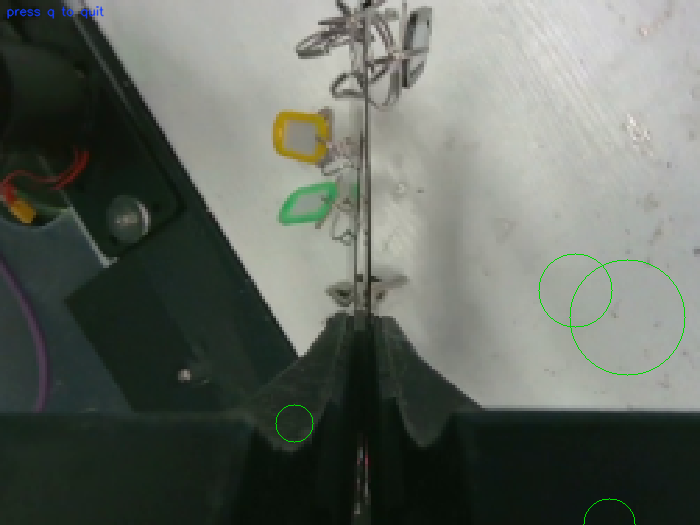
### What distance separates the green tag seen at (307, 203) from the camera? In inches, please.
The depth is 11.9in.

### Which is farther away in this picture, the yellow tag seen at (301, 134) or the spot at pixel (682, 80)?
The more distant is the yellow tag seen at (301, 134).

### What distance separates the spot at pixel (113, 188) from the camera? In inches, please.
13.2in, roughly.

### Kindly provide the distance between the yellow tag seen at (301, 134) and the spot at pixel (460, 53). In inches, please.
They're about 3.7in apart.

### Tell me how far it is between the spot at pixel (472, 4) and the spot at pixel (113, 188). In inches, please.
Around 9.4in.

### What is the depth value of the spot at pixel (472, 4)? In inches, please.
I'd say 10.1in.

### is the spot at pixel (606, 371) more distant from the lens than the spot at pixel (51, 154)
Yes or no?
no

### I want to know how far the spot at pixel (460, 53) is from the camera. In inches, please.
About 10.4in.

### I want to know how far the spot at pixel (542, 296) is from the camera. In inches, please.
Its depth is about 10.9in.

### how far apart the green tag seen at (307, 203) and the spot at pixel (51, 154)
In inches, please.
~6.3in

